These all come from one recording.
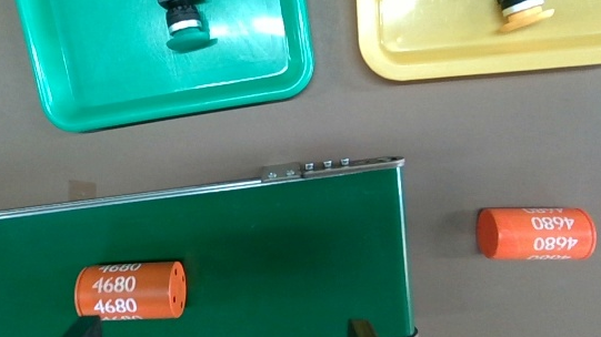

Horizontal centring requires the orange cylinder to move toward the right.
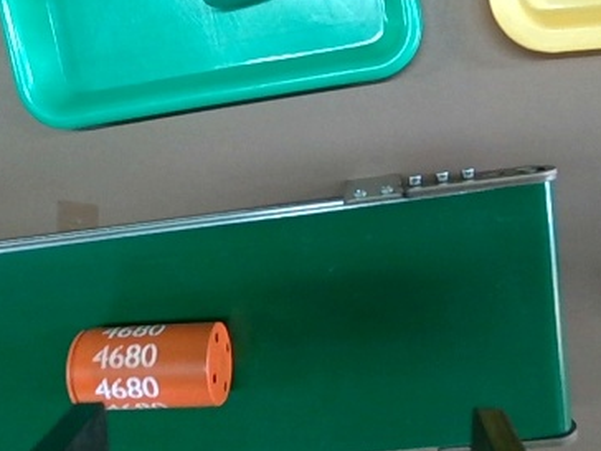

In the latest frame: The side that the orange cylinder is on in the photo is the left.
